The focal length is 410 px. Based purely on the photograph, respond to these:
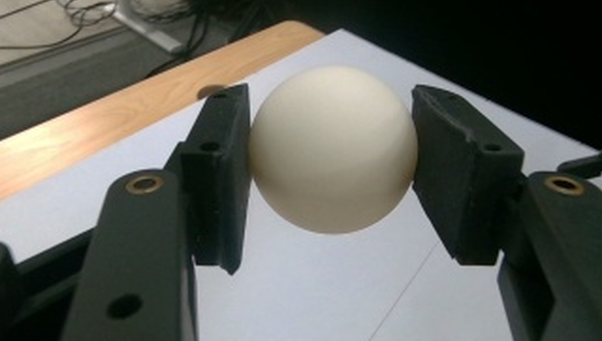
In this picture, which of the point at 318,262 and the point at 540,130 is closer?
the point at 318,262

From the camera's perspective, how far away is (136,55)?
1.781 metres

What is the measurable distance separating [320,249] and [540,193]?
0.937 ft

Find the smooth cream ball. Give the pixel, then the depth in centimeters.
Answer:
(332,147), 9.9 centimeters

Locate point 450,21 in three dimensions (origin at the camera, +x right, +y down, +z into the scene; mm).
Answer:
(451, -448, 1205)

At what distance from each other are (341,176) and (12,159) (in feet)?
1.412

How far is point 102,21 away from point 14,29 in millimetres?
368

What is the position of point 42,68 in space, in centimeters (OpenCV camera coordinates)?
(-104.1, -41.0, 162.6)

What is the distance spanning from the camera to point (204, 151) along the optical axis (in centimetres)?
7.9

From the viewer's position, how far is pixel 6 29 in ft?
5.902

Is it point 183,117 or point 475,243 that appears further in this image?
point 183,117

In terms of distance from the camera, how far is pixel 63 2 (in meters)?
2.026

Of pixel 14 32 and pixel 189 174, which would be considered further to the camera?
pixel 14 32

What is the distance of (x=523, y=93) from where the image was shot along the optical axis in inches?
43.10

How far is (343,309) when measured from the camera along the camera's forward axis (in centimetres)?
31.6

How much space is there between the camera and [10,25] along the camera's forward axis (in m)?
1.820

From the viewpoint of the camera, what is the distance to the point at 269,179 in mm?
104

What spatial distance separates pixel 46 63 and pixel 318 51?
1536 millimetres
